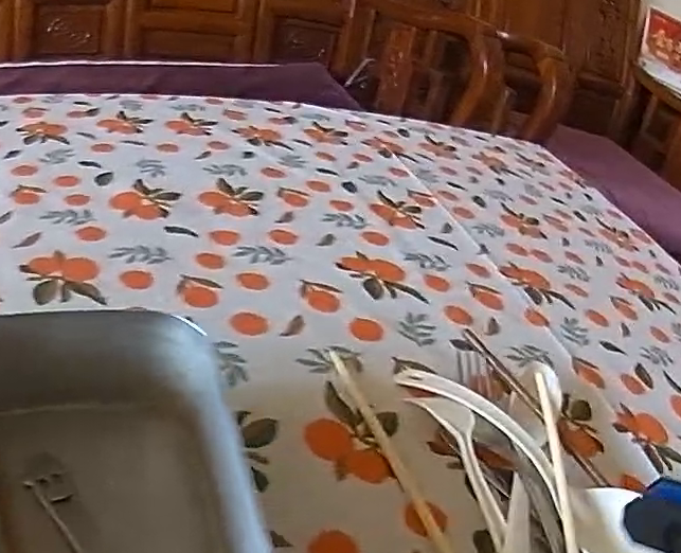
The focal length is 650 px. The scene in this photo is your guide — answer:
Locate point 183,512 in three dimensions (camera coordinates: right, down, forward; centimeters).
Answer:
(-6.2, 9.4, 24.4)

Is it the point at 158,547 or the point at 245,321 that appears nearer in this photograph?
the point at 158,547

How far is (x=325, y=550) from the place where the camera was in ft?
0.814

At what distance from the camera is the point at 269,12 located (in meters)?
1.289

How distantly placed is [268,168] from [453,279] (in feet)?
0.639

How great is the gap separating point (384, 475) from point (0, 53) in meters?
1.210

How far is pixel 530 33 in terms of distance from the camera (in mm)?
1504

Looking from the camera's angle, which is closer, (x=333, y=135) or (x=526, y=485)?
(x=526, y=485)

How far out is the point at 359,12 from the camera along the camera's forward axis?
129.7 cm

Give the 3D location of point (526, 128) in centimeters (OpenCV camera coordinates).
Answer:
(29.4, -24.1, 98.8)

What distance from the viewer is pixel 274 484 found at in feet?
0.889

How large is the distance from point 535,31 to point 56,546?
160.1cm

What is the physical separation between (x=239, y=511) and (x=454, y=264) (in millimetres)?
320

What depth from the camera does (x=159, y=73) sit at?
113.4cm

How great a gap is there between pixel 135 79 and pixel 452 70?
0.536 metres

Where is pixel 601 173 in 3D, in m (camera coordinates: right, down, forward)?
(0.513, -0.221, 1.211)

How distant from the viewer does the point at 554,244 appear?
590 millimetres

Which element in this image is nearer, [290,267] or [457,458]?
[457,458]

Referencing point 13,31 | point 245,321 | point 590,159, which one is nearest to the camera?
point 245,321

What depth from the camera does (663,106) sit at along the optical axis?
1.519 m

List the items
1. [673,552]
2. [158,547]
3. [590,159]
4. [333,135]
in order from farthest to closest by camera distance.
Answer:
[590,159] → [333,135] → [158,547] → [673,552]

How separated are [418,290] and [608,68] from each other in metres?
1.469

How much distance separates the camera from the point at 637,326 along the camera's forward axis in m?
0.500
